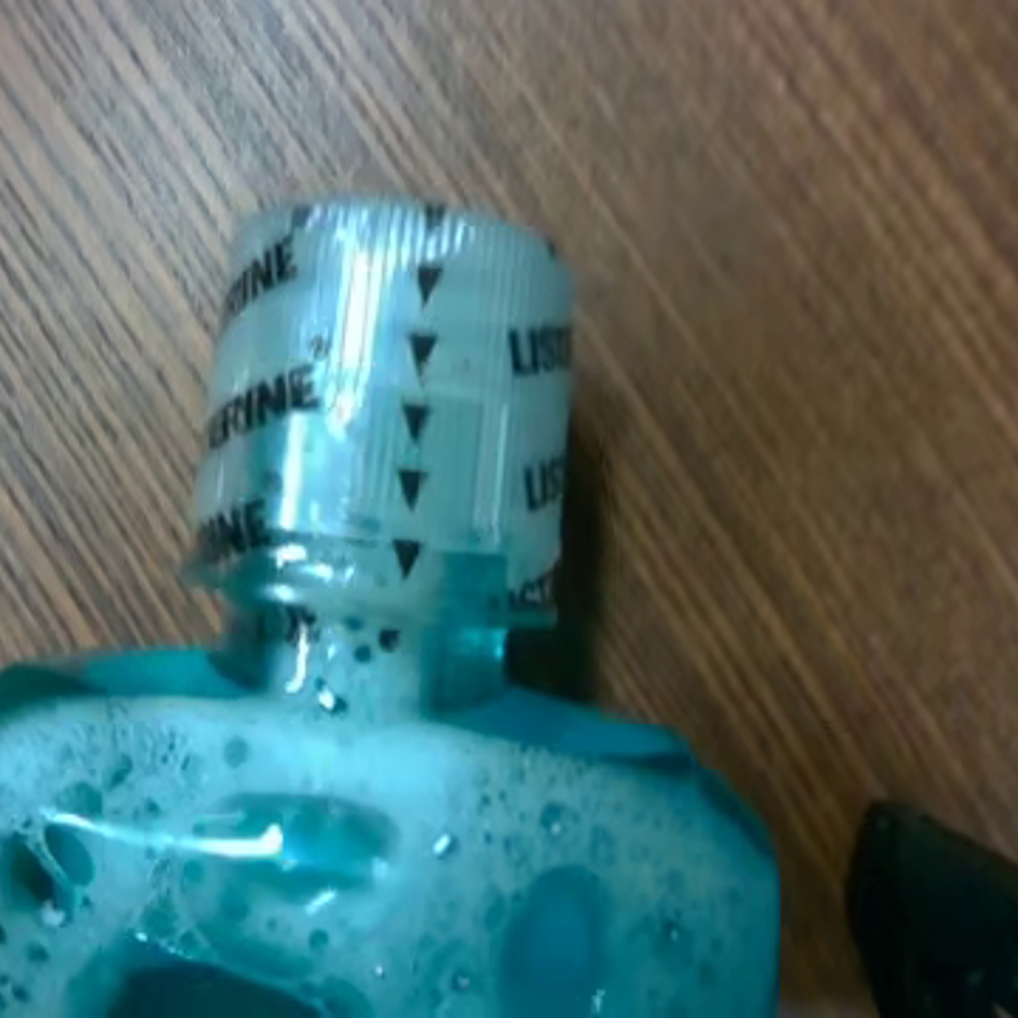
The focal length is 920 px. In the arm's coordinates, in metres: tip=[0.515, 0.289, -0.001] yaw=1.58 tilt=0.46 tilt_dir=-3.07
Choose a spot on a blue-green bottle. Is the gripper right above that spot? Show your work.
Blue-green bottle: pixel (335, 846)
Spot straight below the gripper: (407, 843)
Error right in the image ≈ -0.004 m
Error up in the image ≈ 0.010 m
Image right, in the arm's axes = (cos(yaw), sin(yaw)) = (cos(1.58), sin(1.58)) = (-0.009, 1.000)
Image up, in the arm's axes = (-sin(yaw), cos(yaw)) = (-1.000, -0.009)
Move = error right × image right + error up × image up = -0.004 × (-0.009, 1.000) + 0.010 × (-1.000, -0.009) = (-0.010, -0.004) m
Target = tip + move = (0.515, 0.289) + (-0.010, -0.004) = (0.505, 0.285) m
Length of the move = √((-0.010)² + (-0.004)²) = 0.011 m
Lined up (within 0.02 m)? 0.011 < 0.02, so yes
